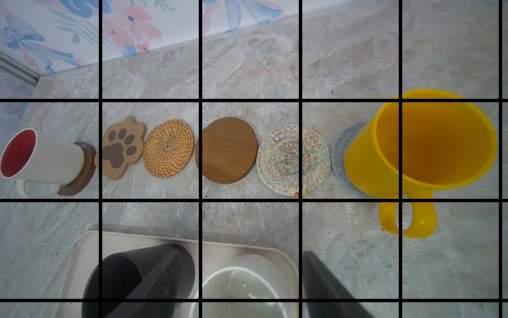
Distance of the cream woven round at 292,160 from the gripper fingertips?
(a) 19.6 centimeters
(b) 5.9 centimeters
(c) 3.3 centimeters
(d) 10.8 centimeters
a

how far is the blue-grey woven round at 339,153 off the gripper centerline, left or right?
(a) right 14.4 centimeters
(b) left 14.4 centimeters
a

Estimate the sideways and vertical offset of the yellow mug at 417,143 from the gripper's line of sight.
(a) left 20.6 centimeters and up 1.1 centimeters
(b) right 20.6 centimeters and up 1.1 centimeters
b

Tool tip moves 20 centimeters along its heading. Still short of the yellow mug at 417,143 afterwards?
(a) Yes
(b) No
b

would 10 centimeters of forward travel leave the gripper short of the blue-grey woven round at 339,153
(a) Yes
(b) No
a

